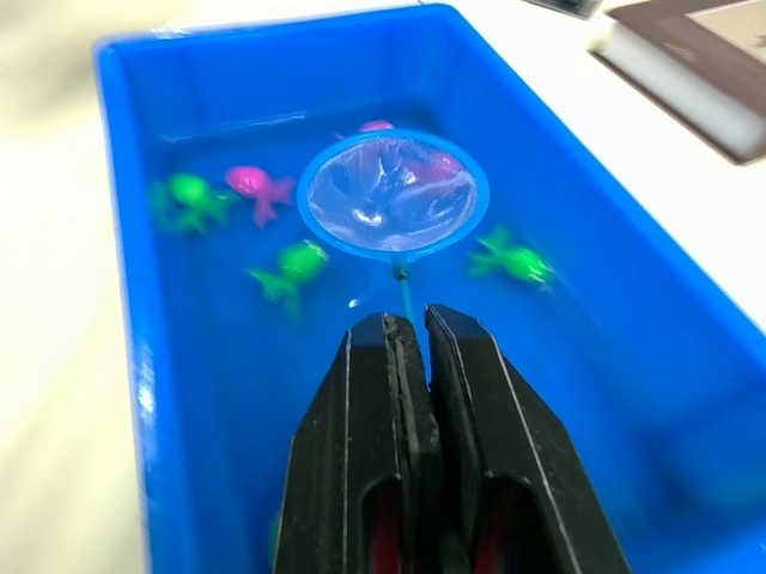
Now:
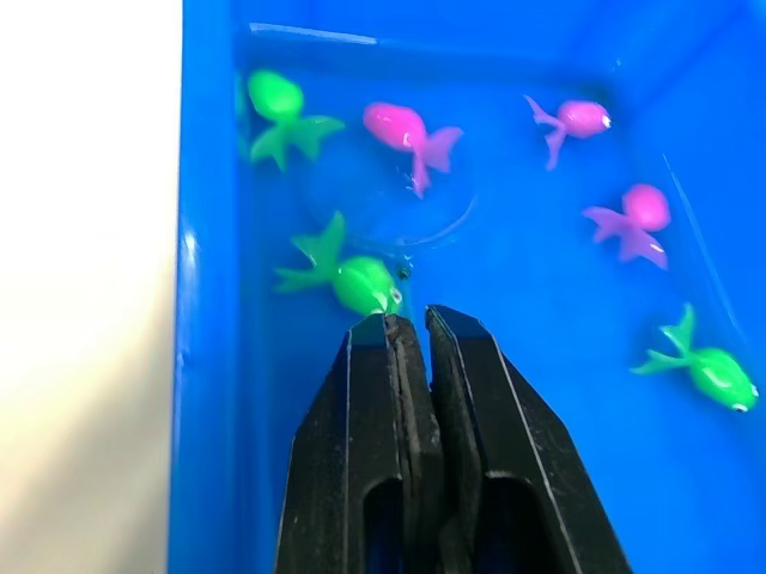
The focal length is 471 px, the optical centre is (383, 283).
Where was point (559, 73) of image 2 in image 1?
[398, 115]
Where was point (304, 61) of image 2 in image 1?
[221, 150]
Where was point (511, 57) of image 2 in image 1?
[360, 114]
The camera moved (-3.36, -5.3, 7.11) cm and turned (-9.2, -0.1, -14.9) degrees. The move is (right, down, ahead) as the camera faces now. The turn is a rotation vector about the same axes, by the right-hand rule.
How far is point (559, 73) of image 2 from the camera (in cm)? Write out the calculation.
Match in image 1: (398, 115)
Lens distortion: small
Corrected for the turn = (398, 115) rotated by (9.2, 0.1, 14.9) degrees = (456, 35)
Parallax in x = 456 - 559 = -103 px
Pixels from centre = 456 - 383 = 73 px
Depth = (focal length * move right - pixels from centre * move ahead) / parallax = (471 * (-3.36) - 73 * 7.11) / (-103) = (-1582.56 - 519.03) / (-103) = -2101.59 / (-103) = 20.4 cm
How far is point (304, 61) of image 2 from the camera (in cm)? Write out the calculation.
Match in image 1: (221, 150)
Lens distortion: small
Corrected for the turn = (221, 150) rotated by (9.2, 0.1, 14.9) degrees = (263, 24)
Parallax in x = 263 - 304 = -41 px
Pixels from centre = 263 - 383 = -120 px
Depth = (focal length * move right - pixels from centre * move ahead) / parallax = (471 * (-3.36) - (-120) * 7.11) / (-41) = (-1582.56 - (-853.2)) / (-41) = -729.36 / (-41) = 17.8 cm
